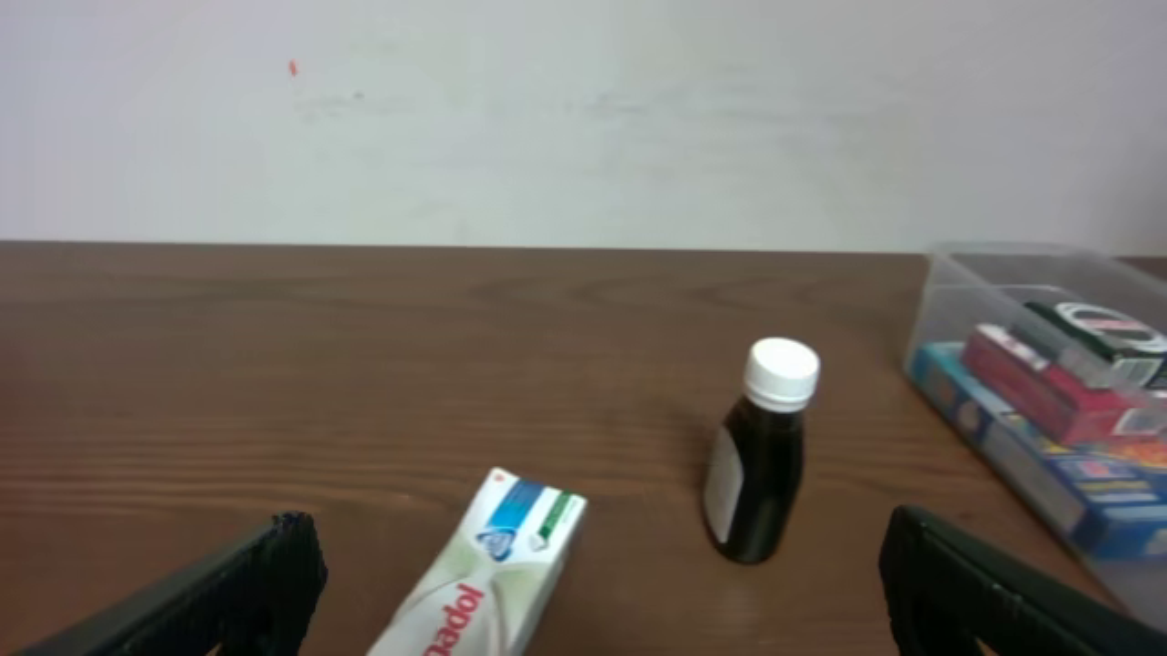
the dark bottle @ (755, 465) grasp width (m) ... 0.04
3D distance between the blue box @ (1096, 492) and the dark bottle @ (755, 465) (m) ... 0.18
